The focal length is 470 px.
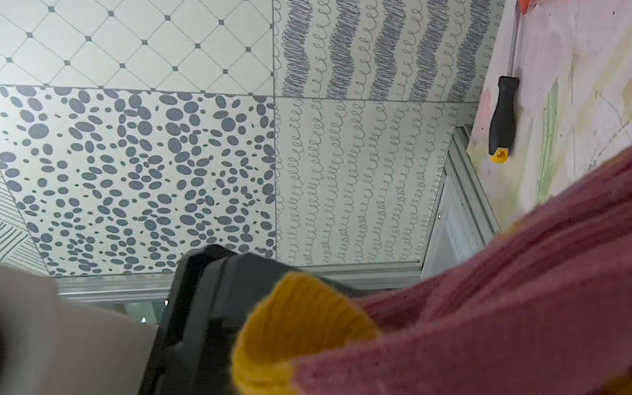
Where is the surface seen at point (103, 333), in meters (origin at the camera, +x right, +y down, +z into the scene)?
(-0.050, 0.031, 0.129)

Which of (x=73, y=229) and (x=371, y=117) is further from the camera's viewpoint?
(x=73, y=229)

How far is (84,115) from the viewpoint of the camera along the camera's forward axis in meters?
0.63

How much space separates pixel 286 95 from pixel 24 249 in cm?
44.6

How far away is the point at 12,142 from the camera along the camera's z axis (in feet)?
2.13

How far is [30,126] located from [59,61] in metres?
0.10

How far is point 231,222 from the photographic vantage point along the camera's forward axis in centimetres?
75.7

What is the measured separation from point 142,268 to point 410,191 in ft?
1.44

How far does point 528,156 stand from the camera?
0.44m

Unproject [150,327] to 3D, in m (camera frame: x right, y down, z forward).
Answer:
(-0.043, 0.033, 0.142)

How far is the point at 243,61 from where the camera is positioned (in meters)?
0.58

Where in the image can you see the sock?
[574,343]

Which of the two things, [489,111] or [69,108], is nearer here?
[489,111]

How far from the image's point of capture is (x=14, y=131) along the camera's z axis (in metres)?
0.64

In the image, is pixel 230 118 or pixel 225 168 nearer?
pixel 230 118

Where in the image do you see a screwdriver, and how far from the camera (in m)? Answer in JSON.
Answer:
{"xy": [501, 111], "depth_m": 0.464}

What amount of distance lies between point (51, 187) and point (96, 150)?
8.8 centimetres

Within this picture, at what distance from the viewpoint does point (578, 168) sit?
1.175 feet

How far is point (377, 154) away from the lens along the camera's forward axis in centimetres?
67.9
